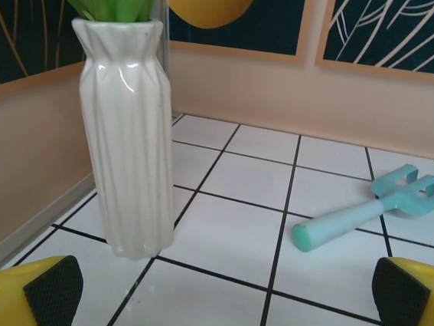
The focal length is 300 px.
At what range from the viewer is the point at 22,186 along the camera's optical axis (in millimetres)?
322

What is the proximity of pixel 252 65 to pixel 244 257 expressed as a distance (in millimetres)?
333

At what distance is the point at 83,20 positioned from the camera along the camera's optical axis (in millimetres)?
168

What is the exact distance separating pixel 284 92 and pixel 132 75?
1.182 feet

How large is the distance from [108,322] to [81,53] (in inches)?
12.55

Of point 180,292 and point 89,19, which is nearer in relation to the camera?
point 89,19

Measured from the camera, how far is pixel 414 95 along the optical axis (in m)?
0.437

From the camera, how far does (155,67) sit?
19.1cm

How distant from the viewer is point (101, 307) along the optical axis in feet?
0.716

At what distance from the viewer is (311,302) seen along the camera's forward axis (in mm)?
230

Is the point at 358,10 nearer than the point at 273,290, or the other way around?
the point at 273,290

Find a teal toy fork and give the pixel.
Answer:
(378, 209)

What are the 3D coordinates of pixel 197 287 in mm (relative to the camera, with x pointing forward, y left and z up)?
(237, 15, -97)

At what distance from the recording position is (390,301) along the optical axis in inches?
3.32

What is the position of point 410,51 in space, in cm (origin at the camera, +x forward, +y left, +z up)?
(41.3, -27.1, 15.6)

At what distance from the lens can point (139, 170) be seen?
0.209 meters

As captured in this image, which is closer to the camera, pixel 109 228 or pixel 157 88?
pixel 157 88

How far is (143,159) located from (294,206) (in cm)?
18.9
